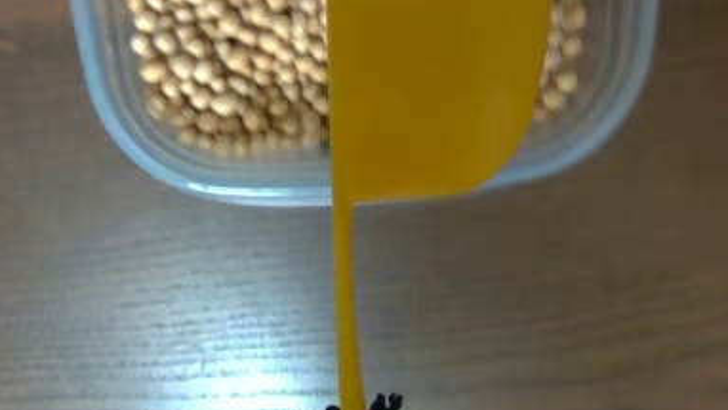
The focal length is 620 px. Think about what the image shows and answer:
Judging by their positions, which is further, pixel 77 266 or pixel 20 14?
pixel 77 266

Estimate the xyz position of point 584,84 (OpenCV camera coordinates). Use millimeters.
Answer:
(66, -36, 189)

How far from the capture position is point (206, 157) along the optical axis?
187 mm

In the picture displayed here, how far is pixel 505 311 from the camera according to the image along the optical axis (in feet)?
0.887

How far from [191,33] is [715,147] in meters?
0.210

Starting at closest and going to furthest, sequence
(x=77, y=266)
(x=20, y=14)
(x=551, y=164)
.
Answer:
1. (x=551, y=164)
2. (x=20, y=14)
3. (x=77, y=266)

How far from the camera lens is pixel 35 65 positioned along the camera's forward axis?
0.240m

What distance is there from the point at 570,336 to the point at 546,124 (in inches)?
4.78

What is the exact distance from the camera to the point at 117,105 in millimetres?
173

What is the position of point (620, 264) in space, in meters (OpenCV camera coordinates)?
(0.110, 0.026, 0.267)

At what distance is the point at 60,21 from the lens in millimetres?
237

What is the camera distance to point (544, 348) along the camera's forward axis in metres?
0.274

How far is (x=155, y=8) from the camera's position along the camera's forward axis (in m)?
0.182

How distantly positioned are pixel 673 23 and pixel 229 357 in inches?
8.95

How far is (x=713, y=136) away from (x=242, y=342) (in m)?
0.215

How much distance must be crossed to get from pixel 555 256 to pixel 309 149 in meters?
0.126

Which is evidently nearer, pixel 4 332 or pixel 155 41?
pixel 155 41

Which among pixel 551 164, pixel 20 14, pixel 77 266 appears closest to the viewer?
pixel 551 164

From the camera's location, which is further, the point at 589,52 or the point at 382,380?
the point at 382,380

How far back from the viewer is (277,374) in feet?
0.892

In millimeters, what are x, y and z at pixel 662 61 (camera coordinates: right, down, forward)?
(117, -56, 250)

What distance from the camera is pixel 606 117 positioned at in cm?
17.9

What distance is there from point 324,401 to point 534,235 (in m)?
0.118
